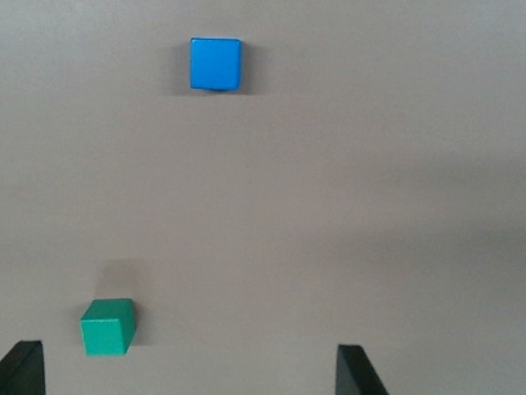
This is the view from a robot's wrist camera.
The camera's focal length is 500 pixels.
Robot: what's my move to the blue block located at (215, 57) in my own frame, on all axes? right 0.001 metres / up 0.138 metres / forward 0.351 metres
